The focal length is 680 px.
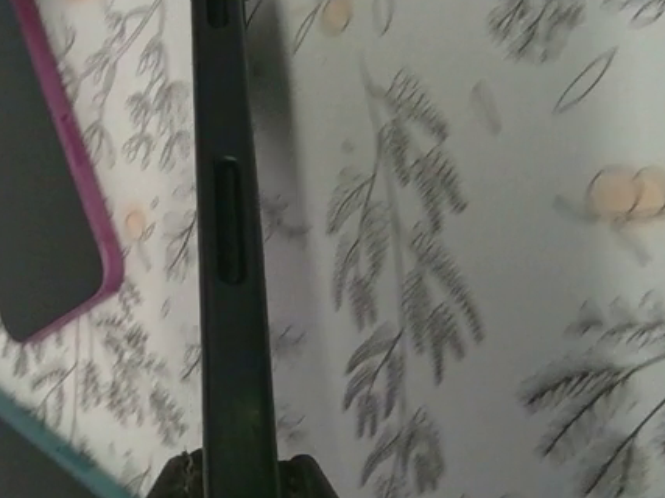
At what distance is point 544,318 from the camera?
14.3 centimetres

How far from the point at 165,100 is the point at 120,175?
0.099 feet

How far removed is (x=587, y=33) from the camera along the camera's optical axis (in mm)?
134

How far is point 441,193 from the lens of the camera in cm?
15.2

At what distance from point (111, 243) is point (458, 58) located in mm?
119

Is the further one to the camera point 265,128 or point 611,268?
point 265,128

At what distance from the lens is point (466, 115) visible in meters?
0.147

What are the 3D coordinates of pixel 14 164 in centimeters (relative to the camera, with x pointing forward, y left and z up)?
(22.5, 11.2, 3.0)

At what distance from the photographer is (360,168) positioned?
0.530 ft

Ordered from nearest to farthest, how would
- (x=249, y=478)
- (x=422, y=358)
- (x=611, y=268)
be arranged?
(x=249, y=478) → (x=611, y=268) → (x=422, y=358)

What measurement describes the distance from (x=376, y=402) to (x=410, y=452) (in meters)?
0.014

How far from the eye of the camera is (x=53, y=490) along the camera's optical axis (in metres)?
0.225

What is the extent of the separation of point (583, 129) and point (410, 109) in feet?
0.118

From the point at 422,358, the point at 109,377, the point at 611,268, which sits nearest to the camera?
the point at 611,268

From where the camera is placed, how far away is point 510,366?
14.7 cm

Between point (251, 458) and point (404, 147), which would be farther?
point (404, 147)

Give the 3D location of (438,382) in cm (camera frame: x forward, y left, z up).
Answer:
(15.6, -2.3, -3.0)

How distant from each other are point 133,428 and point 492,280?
0.421ft

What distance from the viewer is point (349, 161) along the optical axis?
0.163 metres

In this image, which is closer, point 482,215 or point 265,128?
point 482,215

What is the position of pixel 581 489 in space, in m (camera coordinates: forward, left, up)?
(0.141, -0.048, -0.048)

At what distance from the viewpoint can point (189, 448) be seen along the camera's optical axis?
0.655 ft

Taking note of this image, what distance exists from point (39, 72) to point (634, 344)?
0.188 m
